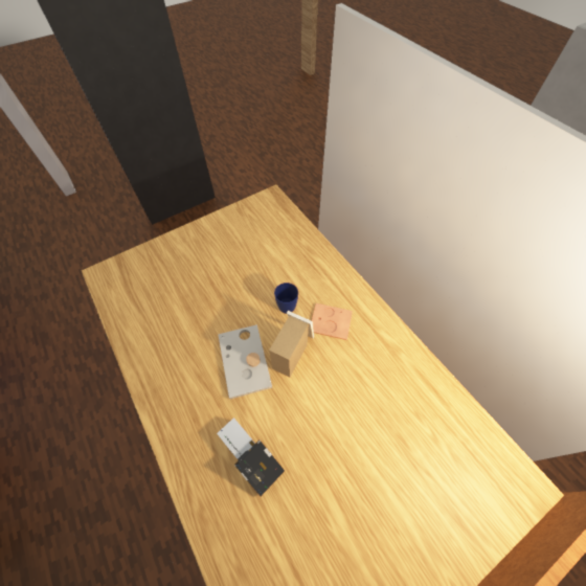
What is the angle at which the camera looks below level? About 58°
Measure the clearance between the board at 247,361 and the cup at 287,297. About 8 centimetres
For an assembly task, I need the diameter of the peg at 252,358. About 4 centimetres
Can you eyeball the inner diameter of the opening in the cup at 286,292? About 7 centimetres
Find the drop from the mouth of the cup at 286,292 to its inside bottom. About 8 centimetres
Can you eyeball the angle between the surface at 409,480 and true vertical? About 90°
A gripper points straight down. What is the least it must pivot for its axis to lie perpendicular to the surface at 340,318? About 1°
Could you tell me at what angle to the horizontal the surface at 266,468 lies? About 29°
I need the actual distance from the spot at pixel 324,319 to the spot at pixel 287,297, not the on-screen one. About 14 centimetres
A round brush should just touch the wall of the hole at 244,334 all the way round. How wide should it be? About 3 centimetres
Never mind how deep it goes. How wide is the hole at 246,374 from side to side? About 3 centimetres
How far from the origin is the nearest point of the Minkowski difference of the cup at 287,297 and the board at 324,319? About 6 centimetres
